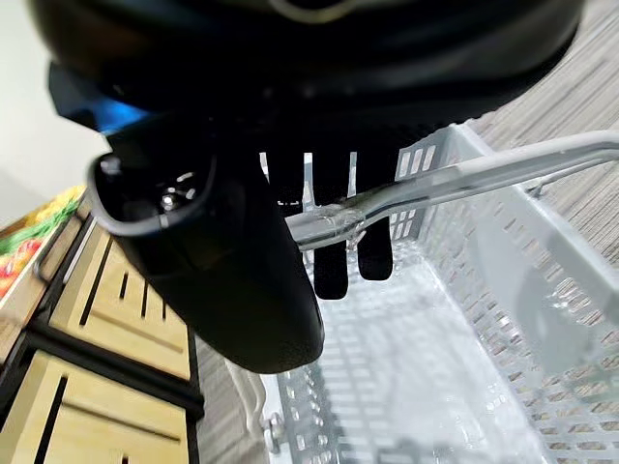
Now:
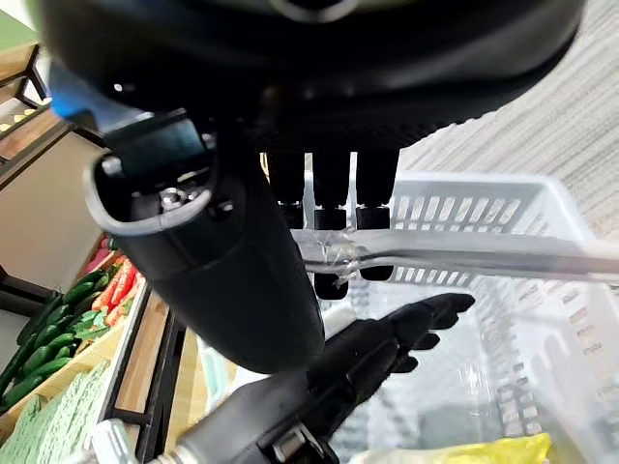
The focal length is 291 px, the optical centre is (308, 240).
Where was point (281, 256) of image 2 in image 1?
on the gripper
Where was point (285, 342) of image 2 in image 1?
on the gripper
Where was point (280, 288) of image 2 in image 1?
on the gripper
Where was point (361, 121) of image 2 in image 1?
on the gripper
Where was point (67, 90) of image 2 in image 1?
on the gripper
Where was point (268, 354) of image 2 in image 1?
on the gripper
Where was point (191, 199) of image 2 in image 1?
moved
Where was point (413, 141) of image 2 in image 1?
on the gripper
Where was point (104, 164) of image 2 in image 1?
on the gripper
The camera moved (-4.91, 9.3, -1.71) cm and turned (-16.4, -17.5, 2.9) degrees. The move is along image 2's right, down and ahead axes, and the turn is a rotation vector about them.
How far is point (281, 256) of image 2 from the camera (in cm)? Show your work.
Match in image 1: it moves with the camera, so can't triangulate
Depth ≈ 6.8 cm
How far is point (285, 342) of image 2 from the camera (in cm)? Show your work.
Match in image 1: it moves with the camera, so can't triangulate
Depth ≈ 7.9 cm
